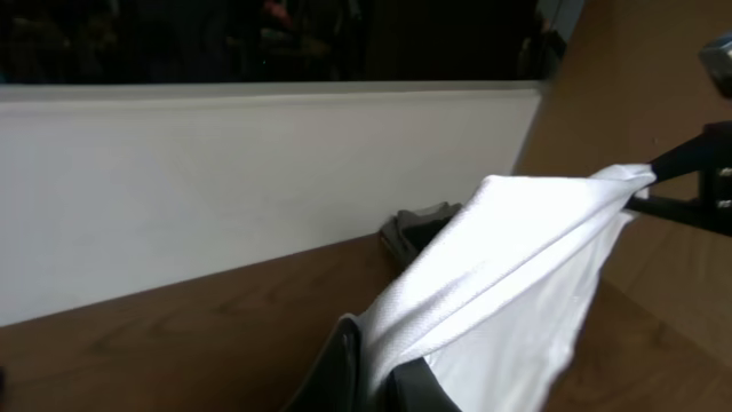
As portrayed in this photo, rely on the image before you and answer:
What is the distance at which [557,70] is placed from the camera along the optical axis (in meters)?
0.99

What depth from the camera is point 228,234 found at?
74.2cm

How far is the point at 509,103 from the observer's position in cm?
98.7

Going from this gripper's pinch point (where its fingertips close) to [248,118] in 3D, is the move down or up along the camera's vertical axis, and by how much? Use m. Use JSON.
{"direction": "up", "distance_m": 0.186}

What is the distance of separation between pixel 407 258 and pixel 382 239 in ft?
0.40

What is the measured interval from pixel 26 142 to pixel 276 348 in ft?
1.57

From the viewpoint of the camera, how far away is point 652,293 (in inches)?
34.49

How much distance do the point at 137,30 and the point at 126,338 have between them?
1.621 feet

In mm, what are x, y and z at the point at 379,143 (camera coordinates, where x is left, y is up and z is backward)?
(-23, 140, -825)

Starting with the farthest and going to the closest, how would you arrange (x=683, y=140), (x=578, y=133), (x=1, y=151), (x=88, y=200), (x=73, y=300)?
(x=578, y=133) > (x=683, y=140) > (x=73, y=300) > (x=88, y=200) > (x=1, y=151)

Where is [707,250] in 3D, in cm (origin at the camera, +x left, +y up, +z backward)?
(-71.7, -9.2, -77.7)

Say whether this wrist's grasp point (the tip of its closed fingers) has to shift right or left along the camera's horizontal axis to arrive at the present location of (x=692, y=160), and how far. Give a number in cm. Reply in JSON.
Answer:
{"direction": "right", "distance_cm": 22.4}

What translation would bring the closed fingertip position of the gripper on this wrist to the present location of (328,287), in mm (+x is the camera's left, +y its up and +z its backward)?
(84, -140, -702)

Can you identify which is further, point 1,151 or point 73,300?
point 73,300

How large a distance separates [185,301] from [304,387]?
74.6 centimetres

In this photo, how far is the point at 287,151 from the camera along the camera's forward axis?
0.71 meters

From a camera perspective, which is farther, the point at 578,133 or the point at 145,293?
the point at 578,133

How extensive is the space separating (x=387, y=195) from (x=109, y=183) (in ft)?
1.89

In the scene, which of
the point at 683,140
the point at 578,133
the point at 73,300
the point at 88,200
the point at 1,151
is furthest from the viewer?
the point at 578,133

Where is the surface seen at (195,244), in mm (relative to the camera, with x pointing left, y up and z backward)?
(335, -73, -715)

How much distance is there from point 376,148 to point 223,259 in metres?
0.40

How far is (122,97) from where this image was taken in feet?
1.74

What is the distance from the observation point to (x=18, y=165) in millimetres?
505

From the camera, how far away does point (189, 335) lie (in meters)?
0.65

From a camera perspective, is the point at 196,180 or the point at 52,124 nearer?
the point at 52,124

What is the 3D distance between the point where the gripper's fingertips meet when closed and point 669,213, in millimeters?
277

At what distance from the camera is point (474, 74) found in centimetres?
92.7
